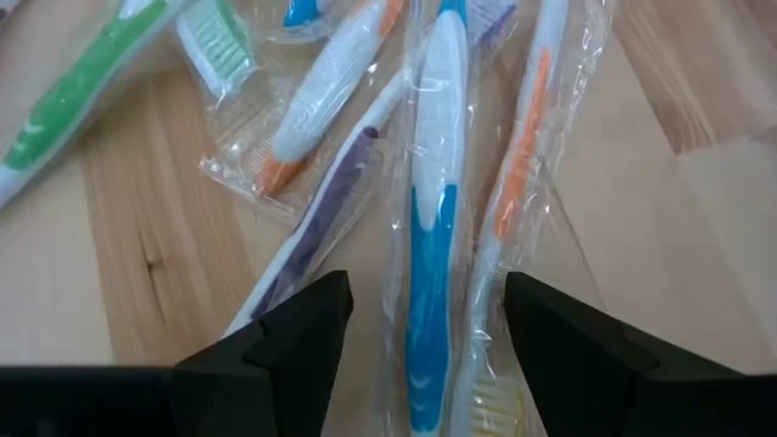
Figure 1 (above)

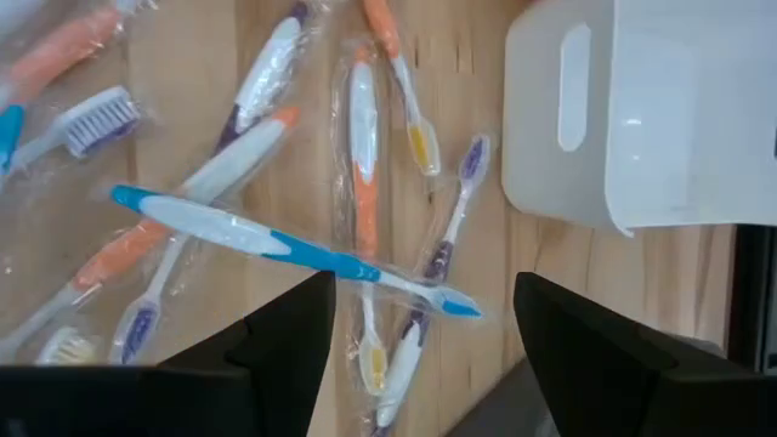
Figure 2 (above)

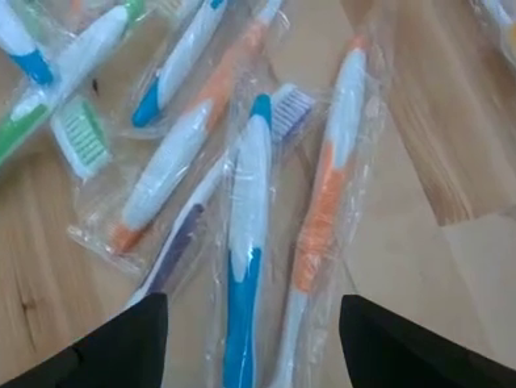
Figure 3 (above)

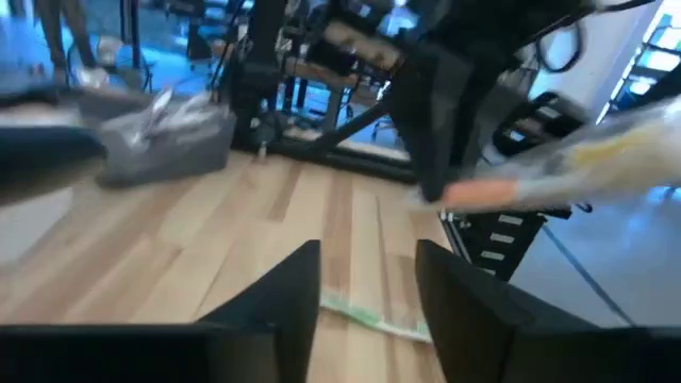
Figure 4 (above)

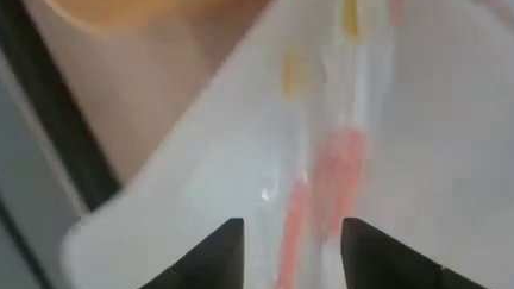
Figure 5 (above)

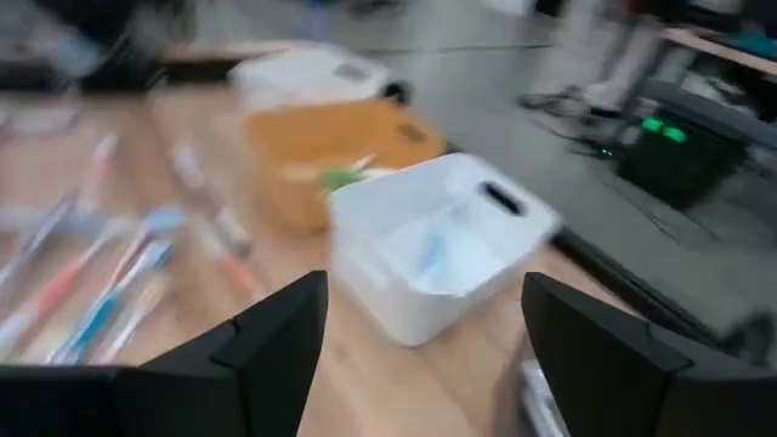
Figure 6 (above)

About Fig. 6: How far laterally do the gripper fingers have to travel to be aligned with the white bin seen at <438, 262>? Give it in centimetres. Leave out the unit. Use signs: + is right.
4.1
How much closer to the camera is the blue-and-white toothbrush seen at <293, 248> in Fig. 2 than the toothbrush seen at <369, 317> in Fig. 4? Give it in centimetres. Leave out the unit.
15.0
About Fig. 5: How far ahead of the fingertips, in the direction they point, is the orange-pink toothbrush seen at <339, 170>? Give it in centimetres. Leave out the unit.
8.5
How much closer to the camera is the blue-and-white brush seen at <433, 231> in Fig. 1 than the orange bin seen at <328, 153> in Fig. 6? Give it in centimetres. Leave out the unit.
42.4
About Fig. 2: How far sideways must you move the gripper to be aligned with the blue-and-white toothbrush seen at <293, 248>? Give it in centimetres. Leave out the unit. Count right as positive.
-5.3
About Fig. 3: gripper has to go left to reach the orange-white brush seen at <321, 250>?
No
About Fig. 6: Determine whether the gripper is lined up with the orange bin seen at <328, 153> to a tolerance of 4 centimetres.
No
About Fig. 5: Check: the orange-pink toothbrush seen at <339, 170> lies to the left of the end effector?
No
